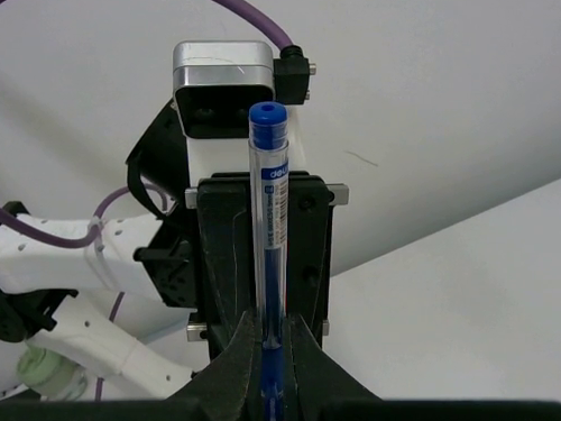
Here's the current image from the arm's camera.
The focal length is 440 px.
Need to know how long the blue cap seen at [267, 117] is before moving on. A rough figure will do. Tell me briefly.
close to 1 centimetre
i need the depth for the blue cap seen at [267, 117]
A rough figure will do. Tell me briefly.
Depth: 9 centimetres.
What is the depth value of the blue pen seen at [267, 140]? A rough figure will do. Tell me briefly.
Depth: 10 centimetres.
